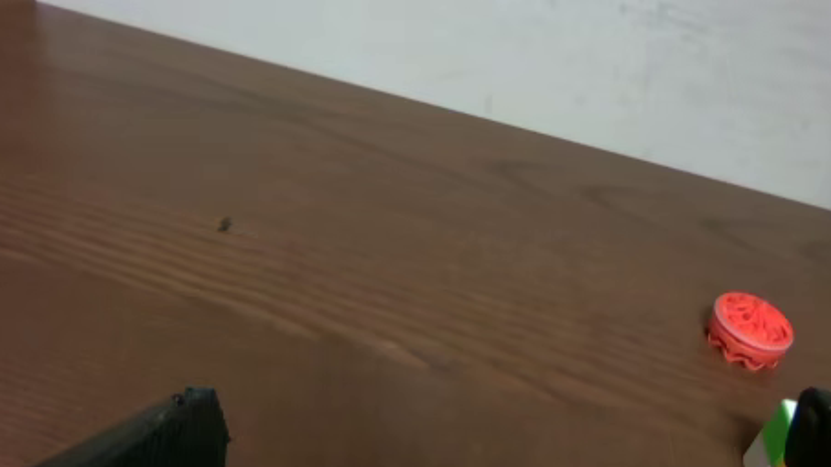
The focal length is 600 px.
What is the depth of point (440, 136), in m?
0.560
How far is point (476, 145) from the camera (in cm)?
56.1
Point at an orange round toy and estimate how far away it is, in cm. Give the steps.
Position in the image: (751, 330)
Edge pixels: (712, 318), (790, 345)
Span in the image = sqrt((790 - 712)^2 + (345 - 318)^2) = 83 px
Physical span: about 5.0 cm
Distance = focal length * physical span / span in the image = 600 * 5.0 / 83 = 36.1 cm
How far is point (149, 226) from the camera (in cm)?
37.1
